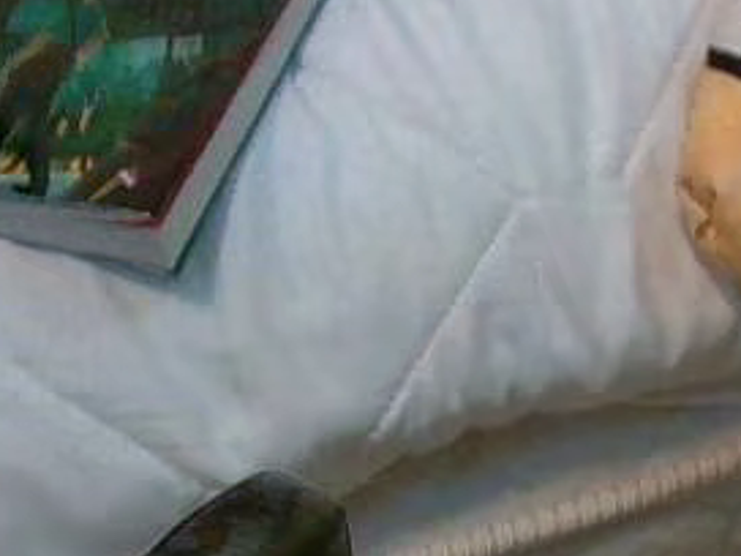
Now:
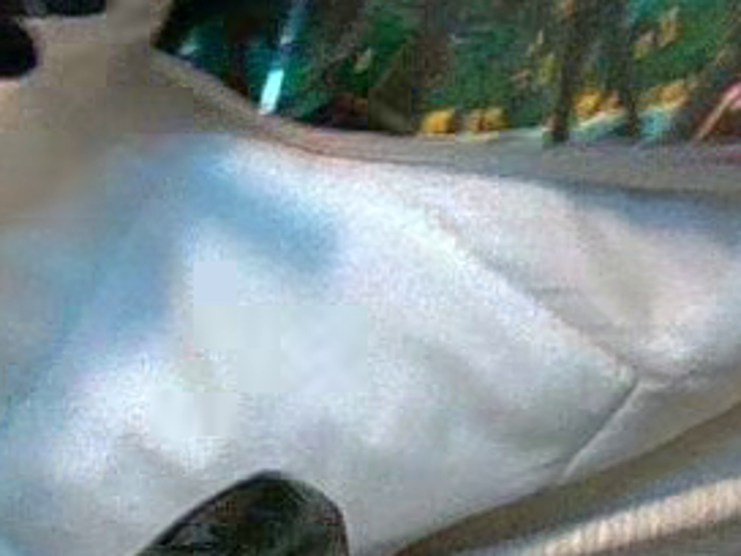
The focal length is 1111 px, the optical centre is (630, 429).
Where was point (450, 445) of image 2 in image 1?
out of view
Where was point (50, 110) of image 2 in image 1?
out of view
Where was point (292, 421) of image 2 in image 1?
out of view
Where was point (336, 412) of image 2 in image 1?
out of view
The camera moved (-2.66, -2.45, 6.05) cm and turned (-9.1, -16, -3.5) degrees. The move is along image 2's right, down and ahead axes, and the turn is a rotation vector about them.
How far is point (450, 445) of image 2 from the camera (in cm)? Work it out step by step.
Match in image 1: out of view, so can't triangulate
Estimated depth ≈ 24.3 cm
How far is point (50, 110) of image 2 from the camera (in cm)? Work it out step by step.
Match in image 1: out of view, so can't triangulate
Estimated depth ≈ 24.3 cm
